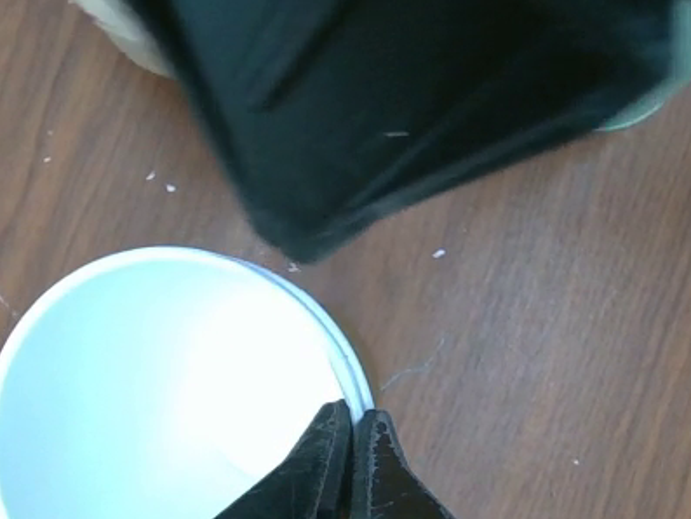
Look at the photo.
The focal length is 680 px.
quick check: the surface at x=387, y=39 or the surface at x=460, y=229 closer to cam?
surface at x=387, y=39
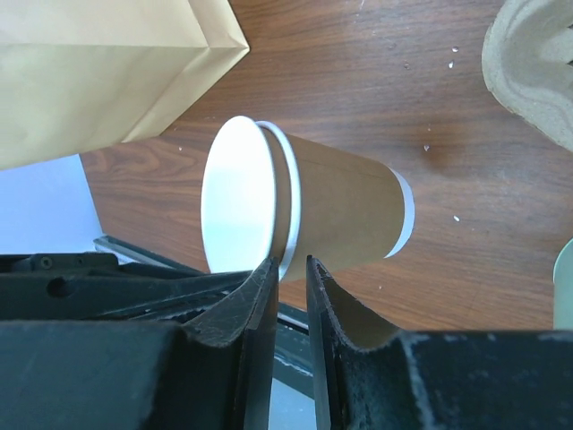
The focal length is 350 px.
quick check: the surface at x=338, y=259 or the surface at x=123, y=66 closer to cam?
surface at x=338, y=259
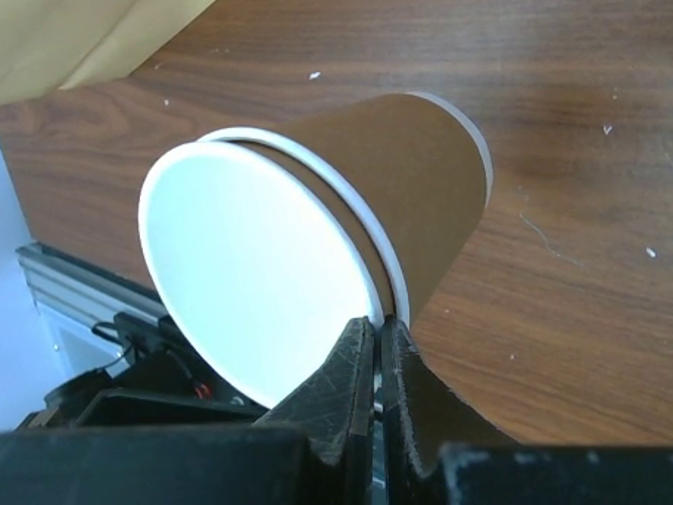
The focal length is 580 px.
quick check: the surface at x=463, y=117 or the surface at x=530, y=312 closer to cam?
surface at x=463, y=117
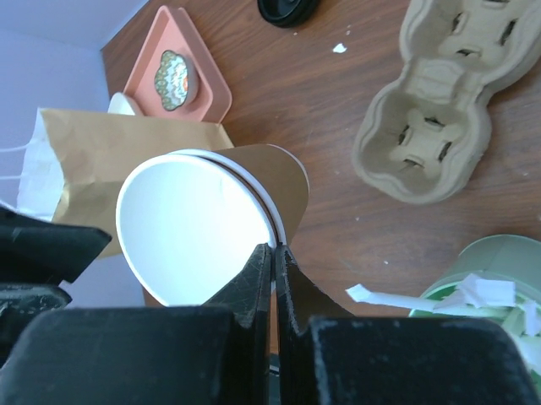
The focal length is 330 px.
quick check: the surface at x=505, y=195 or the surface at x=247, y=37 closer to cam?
surface at x=505, y=195
